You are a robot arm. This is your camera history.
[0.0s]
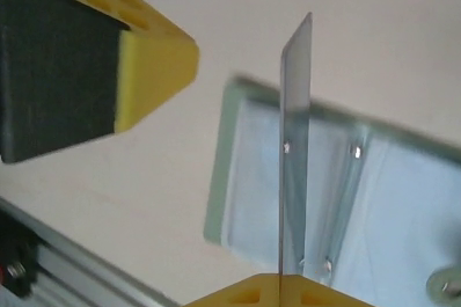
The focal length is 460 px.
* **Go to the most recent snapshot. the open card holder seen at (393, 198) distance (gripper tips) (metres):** 0.152
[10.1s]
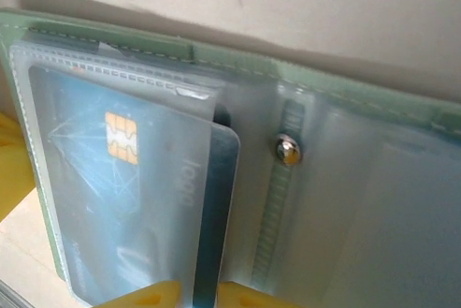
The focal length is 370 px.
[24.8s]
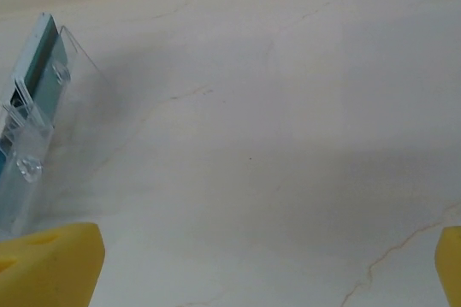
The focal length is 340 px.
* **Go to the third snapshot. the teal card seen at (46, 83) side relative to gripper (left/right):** left
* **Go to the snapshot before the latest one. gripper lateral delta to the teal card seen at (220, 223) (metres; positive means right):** 0.004
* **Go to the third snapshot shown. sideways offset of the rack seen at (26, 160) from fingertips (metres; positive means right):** -0.207
